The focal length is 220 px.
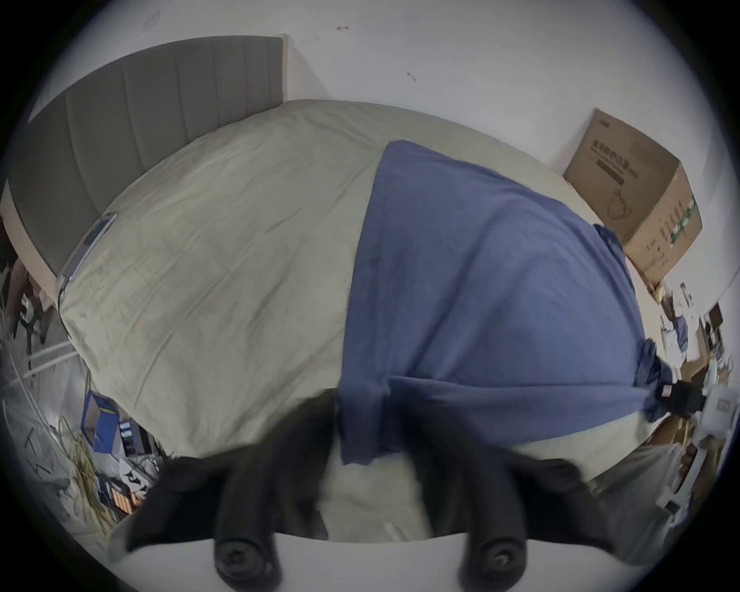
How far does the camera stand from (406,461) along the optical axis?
10.7cm

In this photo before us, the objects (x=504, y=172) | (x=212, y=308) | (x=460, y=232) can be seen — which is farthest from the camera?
(x=504, y=172)

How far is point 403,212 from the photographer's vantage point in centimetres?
23.1

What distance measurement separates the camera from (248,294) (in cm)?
15.0

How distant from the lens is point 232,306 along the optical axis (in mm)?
142

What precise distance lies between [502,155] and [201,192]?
791mm

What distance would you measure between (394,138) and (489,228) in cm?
31.2

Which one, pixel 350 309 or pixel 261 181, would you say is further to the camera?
pixel 261 181

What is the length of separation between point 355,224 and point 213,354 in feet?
0.552

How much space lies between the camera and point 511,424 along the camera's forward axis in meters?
0.120

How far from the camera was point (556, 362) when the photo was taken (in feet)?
0.500

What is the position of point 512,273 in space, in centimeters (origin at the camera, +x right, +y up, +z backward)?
(15.4, 2.6, -20.6)

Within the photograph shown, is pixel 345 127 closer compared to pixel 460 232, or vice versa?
pixel 460 232

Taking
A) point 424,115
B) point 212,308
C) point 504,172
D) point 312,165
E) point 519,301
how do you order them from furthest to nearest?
point 424,115 → point 504,172 → point 312,165 → point 519,301 → point 212,308

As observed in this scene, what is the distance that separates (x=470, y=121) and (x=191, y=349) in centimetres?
121.9

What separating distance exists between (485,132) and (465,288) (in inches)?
42.58

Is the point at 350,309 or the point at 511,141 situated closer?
the point at 350,309

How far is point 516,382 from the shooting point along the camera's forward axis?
0.457 ft

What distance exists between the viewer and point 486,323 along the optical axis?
16.6 centimetres

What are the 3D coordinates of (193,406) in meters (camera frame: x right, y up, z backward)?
(-0.114, -0.071, -0.099)

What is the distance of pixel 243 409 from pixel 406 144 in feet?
1.562

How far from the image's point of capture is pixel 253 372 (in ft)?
0.395

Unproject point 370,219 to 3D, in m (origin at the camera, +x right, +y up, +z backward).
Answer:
(0.000, 0.079, -0.215)
